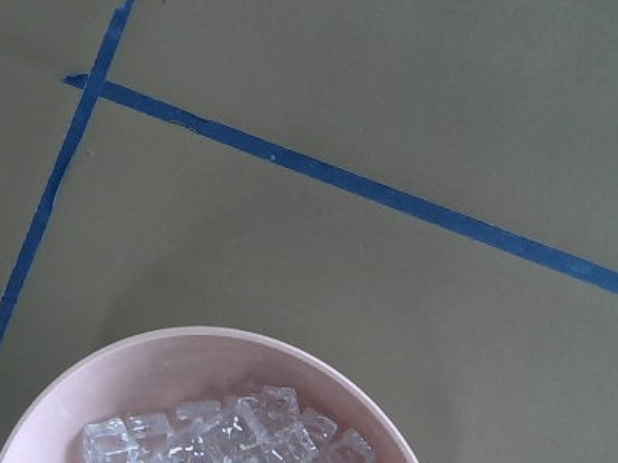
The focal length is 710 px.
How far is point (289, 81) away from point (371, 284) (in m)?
0.119

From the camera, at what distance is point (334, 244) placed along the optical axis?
0.384m

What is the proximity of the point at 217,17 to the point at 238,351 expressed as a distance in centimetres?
19.3

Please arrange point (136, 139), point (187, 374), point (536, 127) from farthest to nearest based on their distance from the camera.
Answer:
point (136, 139) → point (536, 127) → point (187, 374)

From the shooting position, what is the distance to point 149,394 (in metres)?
0.354

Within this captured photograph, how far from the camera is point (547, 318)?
14.51 inches

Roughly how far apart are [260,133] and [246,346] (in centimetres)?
13.7

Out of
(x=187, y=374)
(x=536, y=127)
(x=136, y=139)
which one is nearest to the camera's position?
(x=187, y=374)

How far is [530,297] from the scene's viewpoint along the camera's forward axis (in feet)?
1.215

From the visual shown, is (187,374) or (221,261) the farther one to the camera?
(221,261)

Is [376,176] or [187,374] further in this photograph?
[376,176]

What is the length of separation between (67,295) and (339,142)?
17.6 cm

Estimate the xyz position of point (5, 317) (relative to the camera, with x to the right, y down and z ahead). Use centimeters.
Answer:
(-17.7, 5.0, 40.4)

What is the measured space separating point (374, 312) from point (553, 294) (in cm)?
9.0

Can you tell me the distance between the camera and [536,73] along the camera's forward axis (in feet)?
1.241

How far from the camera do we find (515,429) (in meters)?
0.366

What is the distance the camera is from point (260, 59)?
0.397 m

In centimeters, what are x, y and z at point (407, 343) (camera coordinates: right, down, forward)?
(5.1, 5.9, 37.6)

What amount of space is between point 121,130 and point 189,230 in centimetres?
7.0

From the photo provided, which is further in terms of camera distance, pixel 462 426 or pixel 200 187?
pixel 200 187

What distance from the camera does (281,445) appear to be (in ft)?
1.125

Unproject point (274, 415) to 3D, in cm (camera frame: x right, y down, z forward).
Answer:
(-1.7, 9.2, 35.3)

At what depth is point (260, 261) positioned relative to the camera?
38.9 cm
